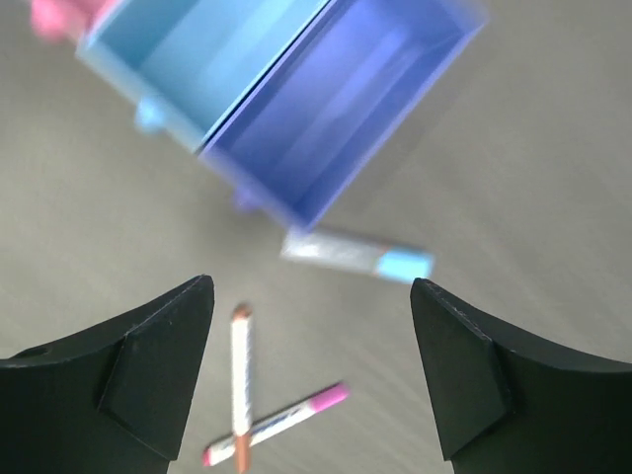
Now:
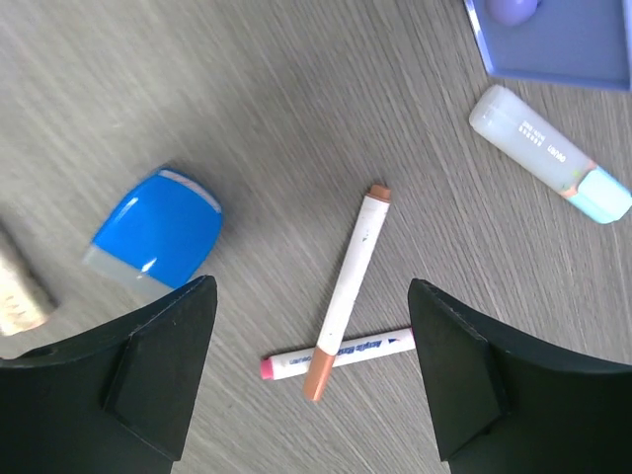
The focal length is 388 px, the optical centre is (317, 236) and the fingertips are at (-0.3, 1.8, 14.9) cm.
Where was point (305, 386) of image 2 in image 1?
[236, 463]
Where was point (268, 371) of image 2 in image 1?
[207, 460]
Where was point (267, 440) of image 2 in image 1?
out of view
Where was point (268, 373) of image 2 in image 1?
[207, 461]
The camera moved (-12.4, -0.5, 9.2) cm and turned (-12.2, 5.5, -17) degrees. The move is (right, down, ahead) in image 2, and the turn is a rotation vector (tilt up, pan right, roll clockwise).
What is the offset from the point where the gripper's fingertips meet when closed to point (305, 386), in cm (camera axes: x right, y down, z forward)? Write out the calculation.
Match in image 1: (236, 463)
Lens distortion: small
Corrected for the turn = (236, 463) rotated by (12.2, -5.5, 17) degrees = (157, 333)
Disparity in x = 157 - 305 = -148 px
Pixels from centre = 157 - 317 = -160 px
Depth = (focal length * move right - pixels from centre * move ahead) / disparity = (388 * (-12.4) - (-160) * 9.2) / (-148) = (-4811.2 - (-1472)) / (-148) = -3339.2 / (-148) = 22.6 cm
Right of the camera = (x - centre x) * depth / focal length = (305 - 317) * 22.6 / 388 = -0.7 cm
Down from the camera = (y - centre y) * depth / focal length = (386 - 236) * 22.6 / 388 = 8.7 cm
Offset = (right, down, depth) - fingertips = (-0.7, 8.7, 22.6) - (-0.3, 1.8, 14.9) = (-0.4, 6.9, 7.7) cm
Between the fingers? no
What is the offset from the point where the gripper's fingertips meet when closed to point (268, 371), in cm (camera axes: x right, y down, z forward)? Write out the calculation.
Match in image 1: (207, 460)
Lens distortion: small
Corrected for the turn = (207, 460) rotated by (12.2, -5.5, 17) degrees = (130, 324)
Disparity in x = 130 - 268 = -138 px
Pixels from centre = 130 - 317 = -187 px
Depth = (focal length * move right - pixels from centre * move ahead) / disparity = (388 * (-12.4) - (-187) * 9.2) / (-138) = (-4811.2 - (-1720.4)) / (-138) = -3090.8 / (-138) = 22.4 cm
Right of the camera = (x - centre x) * depth / focal length = (268 - 317) * 22.4 / 388 = -2.8 cm
Down from the camera = (y - centre y) * depth / focal length = (371 - 236) * 22.4 / 388 = 7.8 cm
Offset = (right, down, depth) - fingertips = (-2.8, 7.8, 22.4) - (-0.3, 1.8, 14.9) = (-2.5, 6.0, 7.5) cm
Between the fingers? no
